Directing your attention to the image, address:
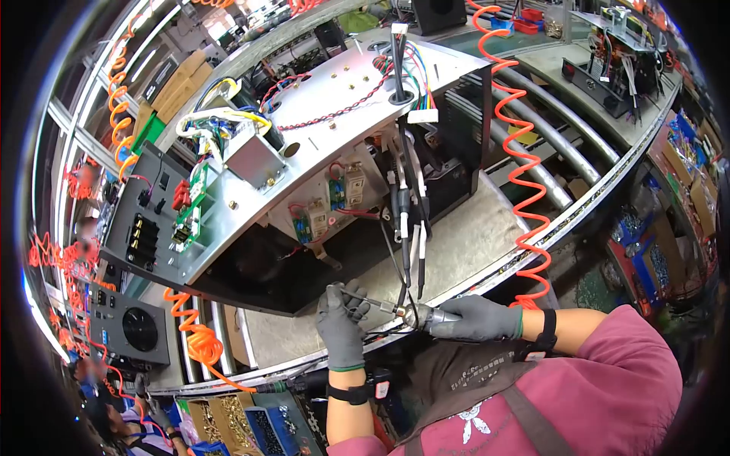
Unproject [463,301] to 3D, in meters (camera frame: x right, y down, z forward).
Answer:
(0.139, 0.120, 0.349)

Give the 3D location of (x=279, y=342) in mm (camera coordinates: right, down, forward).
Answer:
(-236, 274, 474)

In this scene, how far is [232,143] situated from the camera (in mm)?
206

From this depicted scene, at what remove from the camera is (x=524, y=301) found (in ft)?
1.219

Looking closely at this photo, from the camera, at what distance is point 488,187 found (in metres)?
0.473

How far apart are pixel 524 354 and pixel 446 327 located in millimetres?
153

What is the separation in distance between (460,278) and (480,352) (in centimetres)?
19.2

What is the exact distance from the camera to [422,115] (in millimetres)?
222

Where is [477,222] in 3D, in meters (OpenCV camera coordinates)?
(0.203, -0.011, 0.452)

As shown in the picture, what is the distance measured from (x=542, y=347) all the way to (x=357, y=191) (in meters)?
0.390

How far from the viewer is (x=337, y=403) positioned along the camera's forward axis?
0.944 ft

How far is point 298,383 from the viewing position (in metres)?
0.377

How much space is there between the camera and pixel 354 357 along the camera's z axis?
1.055 ft

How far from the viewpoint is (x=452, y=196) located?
482mm

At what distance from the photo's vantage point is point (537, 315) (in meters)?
0.277
